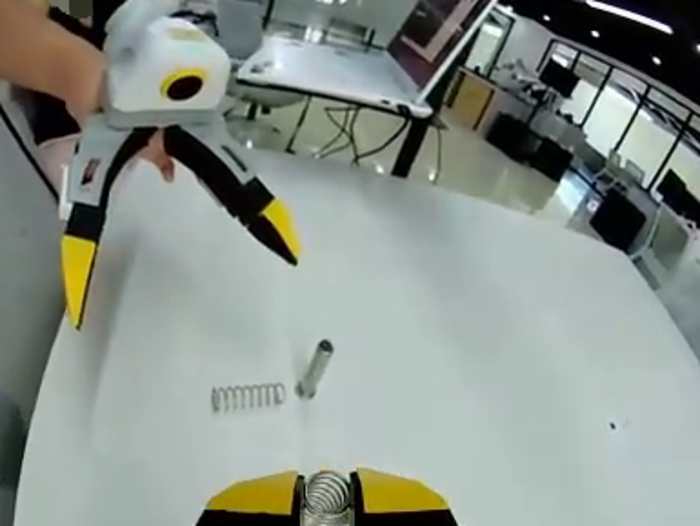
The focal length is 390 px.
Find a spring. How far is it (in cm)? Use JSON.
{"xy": [255, 395], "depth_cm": 27.9}
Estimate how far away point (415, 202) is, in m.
0.588
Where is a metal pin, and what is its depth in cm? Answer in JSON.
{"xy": [324, 350], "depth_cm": 25.3}
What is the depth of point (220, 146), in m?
0.250
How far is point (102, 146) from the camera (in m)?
0.195
